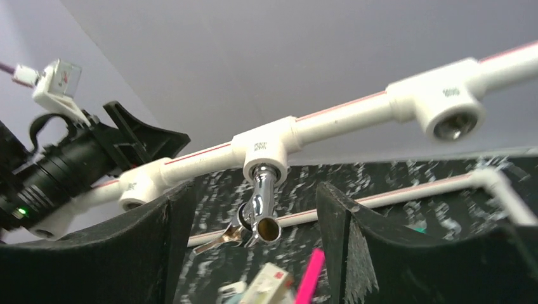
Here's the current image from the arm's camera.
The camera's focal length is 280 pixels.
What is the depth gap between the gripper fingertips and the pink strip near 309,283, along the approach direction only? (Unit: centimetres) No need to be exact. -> 6
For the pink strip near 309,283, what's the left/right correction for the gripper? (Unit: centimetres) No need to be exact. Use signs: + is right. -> +8
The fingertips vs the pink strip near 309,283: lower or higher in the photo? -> higher
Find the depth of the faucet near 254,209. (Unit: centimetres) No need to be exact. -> 20
